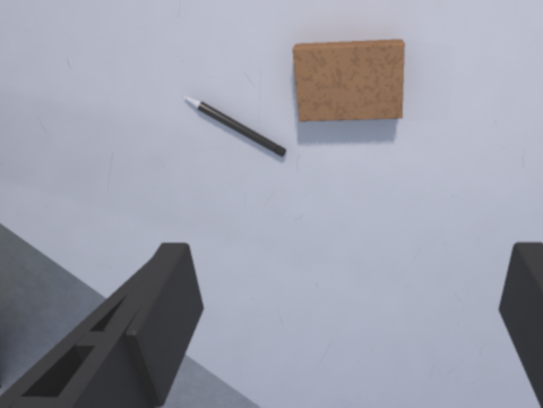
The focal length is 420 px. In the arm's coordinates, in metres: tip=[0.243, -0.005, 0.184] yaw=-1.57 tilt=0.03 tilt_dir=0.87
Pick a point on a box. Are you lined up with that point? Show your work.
Box: pixel (350, 79)
Going straight down, the gripper lands at: (355, 79)
Error right in the picture ~ -0.004 m
Error up in the picture ~ 0.000 m
Picture right, in the arm's axes = (cos(yaw), sin(yaw)) = (cos(-1.57), sin(-1.57)) = (0.001, -1.000)
Picture up, in the arm's axes = (-sin(yaw), cos(yaw)) = (1.000, 0.001)
Move = error right * picture right + error up * picture up = -0.004 * (0.001, -1.000) + 0.000 * (1.000, 0.001) = (0.000, 0.004) m
Goal = tip + move = (0.243, -0.005) + (0.000, 0.004) = (0.243, -0.001) m
Distance to move = sqrt(0.000**2 + 0.004**2) = 0.004 m
Lined up (within 0.02 m)? 0.004 < 0.02, so yes
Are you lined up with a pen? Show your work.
Pen: pixel (238, 127)
Going straight down, the gripper lands at: (355, 79)
Error right in the picture ~ -0.090 m
Error up in the picture ~ -0.038 m
Picture right, in the arm's axes = (cos(yaw), sin(yaw)) = (cos(-1.57), sin(-1.57)) = (0.001, -1.000)
Picture up, in the arm's axes = (-sin(yaw), cos(yaw)) = (1.000, 0.001)
Move = error right * picture right + error up * picture up = -0.090 * (0.001, -1.000) + (-0.038) * (1.000, 0.001) = (-0.038, 0.090) m
Goal = tip + move = (0.243, -0.005) + (-0.038, 0.090) = (0.205, 0.085) m
Distance to move = sqrt((-0.038)**2 + 0.090**2) = 0.098 m
Lined up (within 0.02 m)? 0.098 >= 0.02, so no
